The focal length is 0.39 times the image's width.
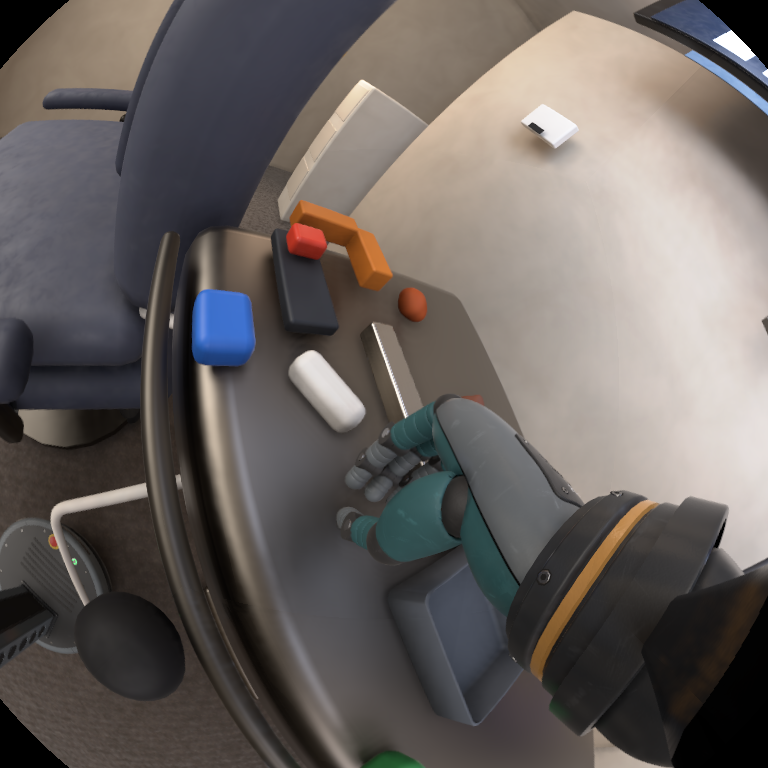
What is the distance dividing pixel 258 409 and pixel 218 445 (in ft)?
0.13

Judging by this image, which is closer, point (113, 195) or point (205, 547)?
point (205, 547)

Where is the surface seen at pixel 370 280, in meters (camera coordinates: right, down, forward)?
(-0.015, -0.115, 0.319)

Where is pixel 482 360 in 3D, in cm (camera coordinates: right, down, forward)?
(16.4, -3.9, 47.8)

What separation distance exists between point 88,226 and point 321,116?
9.637 ft

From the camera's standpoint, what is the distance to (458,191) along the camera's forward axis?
3.947 ft

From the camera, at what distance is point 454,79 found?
1917mm

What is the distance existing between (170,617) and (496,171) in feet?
7.43

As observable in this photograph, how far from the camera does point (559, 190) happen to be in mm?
855

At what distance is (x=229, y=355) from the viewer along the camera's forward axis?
183 millimetres

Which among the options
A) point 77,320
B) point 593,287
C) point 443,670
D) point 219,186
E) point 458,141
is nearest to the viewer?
point 443,670

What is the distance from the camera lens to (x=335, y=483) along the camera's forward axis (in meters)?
0.21

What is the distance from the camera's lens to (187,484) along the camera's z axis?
0.18 meters

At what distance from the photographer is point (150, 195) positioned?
0.730 feet

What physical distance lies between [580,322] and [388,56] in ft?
9.96

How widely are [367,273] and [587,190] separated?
108.8 centimetres

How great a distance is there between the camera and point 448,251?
126.9 centimetres

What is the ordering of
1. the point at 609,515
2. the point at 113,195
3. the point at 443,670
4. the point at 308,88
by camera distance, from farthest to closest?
1. the point at 113,195
2. the point at 308,88
3. the point at 443,670
4. the point at 609,515

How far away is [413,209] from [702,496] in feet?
5.90

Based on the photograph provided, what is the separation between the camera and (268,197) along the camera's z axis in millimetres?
2162

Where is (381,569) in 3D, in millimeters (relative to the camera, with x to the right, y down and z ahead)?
(-2, 142, 200)

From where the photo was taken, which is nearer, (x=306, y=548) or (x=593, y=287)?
(x=306, y=548)

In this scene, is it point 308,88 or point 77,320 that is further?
point 77,320
